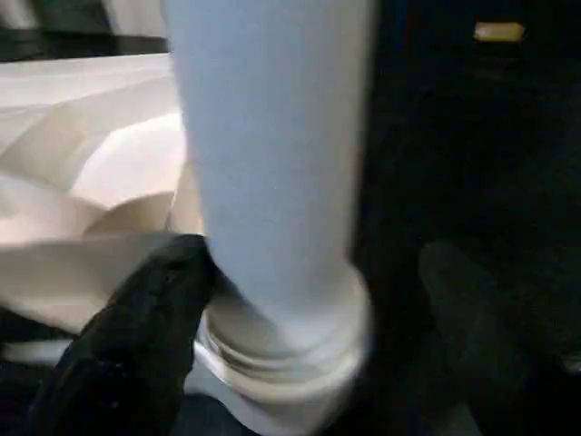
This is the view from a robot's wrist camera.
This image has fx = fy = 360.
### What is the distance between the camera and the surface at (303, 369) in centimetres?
Around 10.0 cm

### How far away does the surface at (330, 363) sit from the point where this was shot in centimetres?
Around 9.9 cm

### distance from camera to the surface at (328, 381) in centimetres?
Around 9.9 cm

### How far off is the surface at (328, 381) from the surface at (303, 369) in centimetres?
Around 0.7 cm

